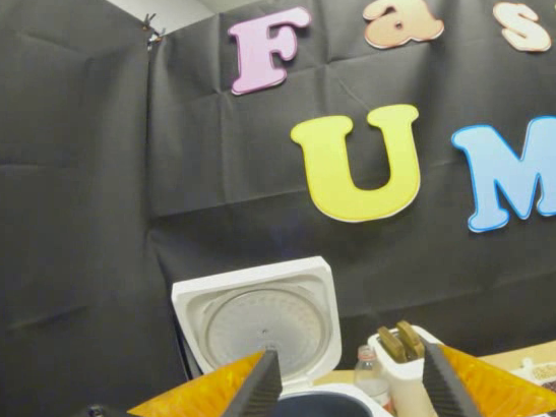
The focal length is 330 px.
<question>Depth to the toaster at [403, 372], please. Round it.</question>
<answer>Roughly 0.48 m.</answer>
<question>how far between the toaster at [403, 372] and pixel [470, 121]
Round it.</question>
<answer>0.75 m or so.</answer>
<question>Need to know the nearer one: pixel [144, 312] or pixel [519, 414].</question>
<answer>That would be pixel [519, 414].</answer>
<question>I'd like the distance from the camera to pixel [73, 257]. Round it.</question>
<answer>I'd estimate 0.74 m.</answer>
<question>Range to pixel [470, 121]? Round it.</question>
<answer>It's about 0.75 m away.</answer>
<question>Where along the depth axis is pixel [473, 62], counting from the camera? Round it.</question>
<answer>Its depth is about 0.75 m.</answer>
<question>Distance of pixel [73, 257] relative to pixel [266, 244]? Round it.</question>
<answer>approx 0.55 m</answer>
